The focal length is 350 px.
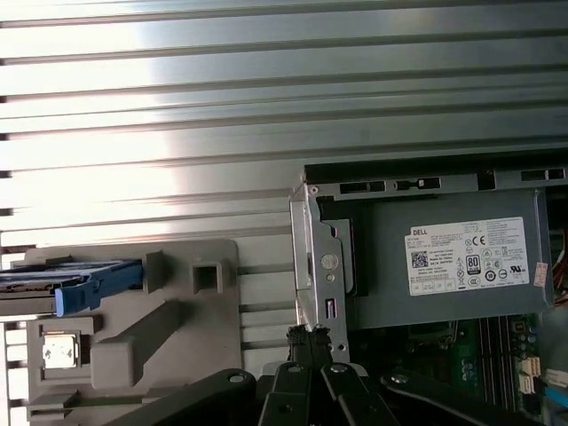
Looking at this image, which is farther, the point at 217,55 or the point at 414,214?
the point at 217,55

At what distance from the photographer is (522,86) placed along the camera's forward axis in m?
0.384

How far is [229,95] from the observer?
0.374m

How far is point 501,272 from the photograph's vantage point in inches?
8.61

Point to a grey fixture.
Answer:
(168, 329)

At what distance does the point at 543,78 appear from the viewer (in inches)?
15.14

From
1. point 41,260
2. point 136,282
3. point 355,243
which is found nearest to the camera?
point 355,243

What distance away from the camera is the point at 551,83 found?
0.385 metres

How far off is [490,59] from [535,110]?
2.95 inches

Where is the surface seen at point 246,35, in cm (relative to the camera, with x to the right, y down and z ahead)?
(-4.0, -19.6, 37.6)

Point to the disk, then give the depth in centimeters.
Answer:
[75, 281], 22.8 centimeters

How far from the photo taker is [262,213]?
0.373 m

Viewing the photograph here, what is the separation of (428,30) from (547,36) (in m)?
0.134

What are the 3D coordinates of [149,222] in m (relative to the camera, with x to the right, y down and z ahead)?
(-0.141, 0.005, 0.369)

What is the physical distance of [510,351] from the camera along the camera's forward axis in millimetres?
355

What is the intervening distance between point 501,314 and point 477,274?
30mm

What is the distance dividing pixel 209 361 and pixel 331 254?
0.757ft

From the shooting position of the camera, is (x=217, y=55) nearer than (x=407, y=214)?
No

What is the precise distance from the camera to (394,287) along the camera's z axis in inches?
8.50
